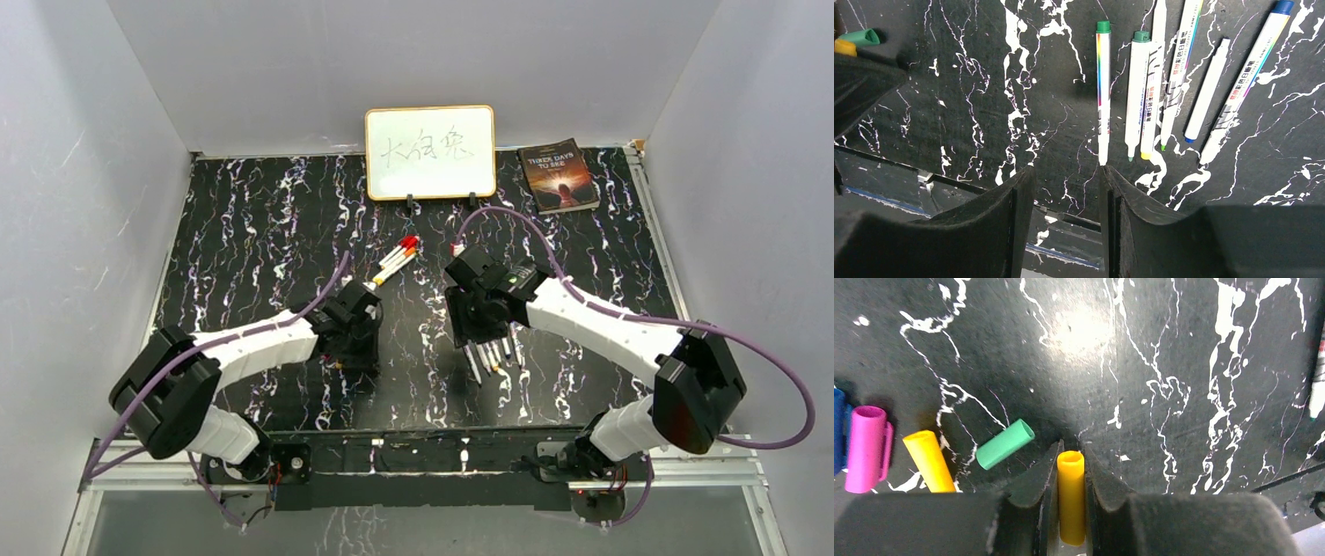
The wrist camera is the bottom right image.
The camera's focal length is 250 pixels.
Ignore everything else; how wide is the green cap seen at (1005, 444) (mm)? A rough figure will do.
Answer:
13 mm
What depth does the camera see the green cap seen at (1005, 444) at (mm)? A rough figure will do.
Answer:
128 mm
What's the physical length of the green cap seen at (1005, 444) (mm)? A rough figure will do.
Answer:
32 mm
